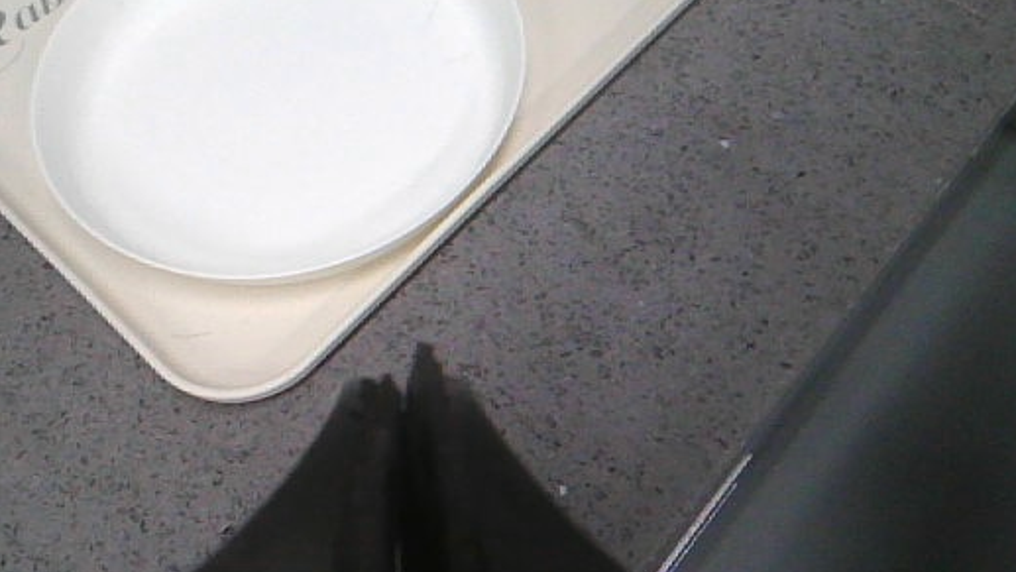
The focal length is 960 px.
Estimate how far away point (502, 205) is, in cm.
33.9
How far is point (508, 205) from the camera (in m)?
0.34
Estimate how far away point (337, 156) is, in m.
0.35
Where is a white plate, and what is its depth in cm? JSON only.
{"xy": [285, 79], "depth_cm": 37.4}
